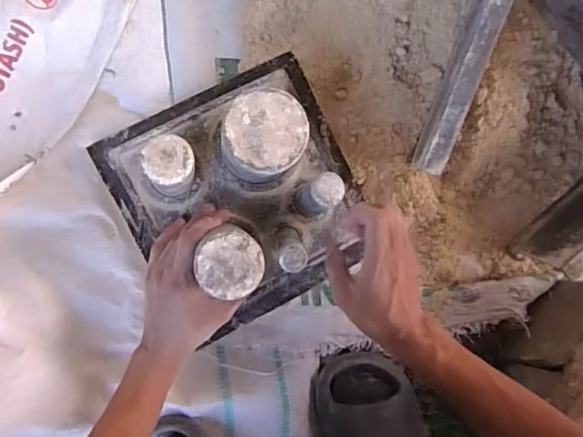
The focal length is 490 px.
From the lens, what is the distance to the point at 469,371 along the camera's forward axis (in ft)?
1.32

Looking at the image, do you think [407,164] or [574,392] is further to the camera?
[407,164]

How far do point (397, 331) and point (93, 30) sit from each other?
0.42 m

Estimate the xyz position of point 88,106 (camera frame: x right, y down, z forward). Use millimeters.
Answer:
(-211, -117, 511)

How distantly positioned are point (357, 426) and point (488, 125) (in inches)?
13.57

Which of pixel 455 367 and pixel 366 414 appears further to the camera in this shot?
pixel 366 414

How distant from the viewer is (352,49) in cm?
52.3

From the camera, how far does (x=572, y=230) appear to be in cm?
52.0

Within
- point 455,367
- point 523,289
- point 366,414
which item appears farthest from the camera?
point 523,289

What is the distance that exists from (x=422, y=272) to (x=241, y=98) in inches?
11.25

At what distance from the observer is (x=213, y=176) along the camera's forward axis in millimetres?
505

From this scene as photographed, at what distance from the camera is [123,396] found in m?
0.43

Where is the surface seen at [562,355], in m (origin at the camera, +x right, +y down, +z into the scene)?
(0.277, 0.140, 0.503)

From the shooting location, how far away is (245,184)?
0.51 metres

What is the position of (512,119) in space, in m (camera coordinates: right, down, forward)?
(0.240, -0.108, 0.534)

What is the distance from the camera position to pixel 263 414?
0.52m

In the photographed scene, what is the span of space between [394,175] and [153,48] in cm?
29.2

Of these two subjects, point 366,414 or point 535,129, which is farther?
point 535,129

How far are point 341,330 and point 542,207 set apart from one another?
0.28m

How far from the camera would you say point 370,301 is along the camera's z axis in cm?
43.0

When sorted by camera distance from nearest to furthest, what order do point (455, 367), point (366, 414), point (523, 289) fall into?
1. point (455, 367)
2. point (366, 414)
3. point (523, 289)

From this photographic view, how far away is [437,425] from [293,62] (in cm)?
44.0

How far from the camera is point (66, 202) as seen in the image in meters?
0.51
